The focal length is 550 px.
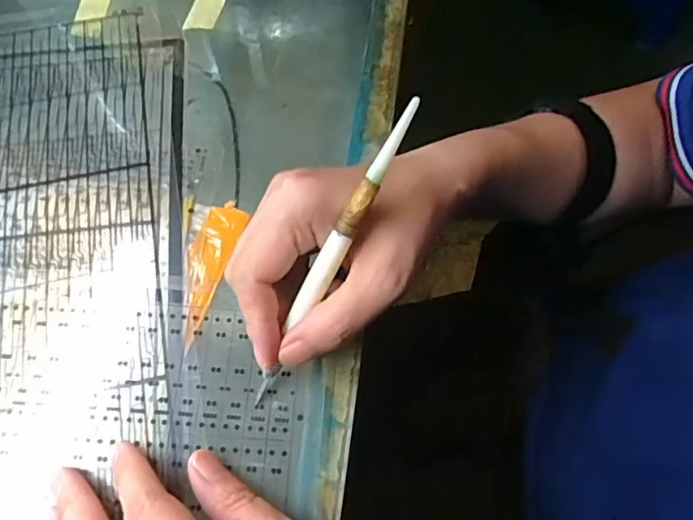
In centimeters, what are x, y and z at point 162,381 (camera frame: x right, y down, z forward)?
(-8.7, 5.7, 26.0)

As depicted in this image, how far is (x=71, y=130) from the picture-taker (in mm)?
320

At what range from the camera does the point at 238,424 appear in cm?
25.4

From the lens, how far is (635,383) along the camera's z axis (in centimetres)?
37.4

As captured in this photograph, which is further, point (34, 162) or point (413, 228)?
point (34, 162)

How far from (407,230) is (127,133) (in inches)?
7.19

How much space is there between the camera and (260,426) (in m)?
0.254

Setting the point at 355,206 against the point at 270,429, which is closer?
the point at 355,206

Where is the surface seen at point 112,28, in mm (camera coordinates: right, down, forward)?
(-153, -152, 358)

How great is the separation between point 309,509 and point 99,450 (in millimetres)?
98

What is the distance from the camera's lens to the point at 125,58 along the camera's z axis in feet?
1.134

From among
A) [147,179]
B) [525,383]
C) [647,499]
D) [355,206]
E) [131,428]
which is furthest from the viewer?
[525,383]

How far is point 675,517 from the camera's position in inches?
13.16

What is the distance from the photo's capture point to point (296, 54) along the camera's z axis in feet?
1.863

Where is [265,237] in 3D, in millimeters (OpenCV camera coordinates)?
(-34, -9, 228)

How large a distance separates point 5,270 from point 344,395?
0.186 meters

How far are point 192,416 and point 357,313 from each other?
3.73 inches

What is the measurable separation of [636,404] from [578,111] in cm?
19.4

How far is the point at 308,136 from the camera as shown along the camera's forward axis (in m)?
0.544

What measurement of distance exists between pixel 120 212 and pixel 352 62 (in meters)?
0.356

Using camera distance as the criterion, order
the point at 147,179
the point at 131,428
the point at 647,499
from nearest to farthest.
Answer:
the point at 131,428 < the point at 147,179 < the point at 647,499

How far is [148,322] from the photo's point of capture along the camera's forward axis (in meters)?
0.271

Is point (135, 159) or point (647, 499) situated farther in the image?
point (647, 499)
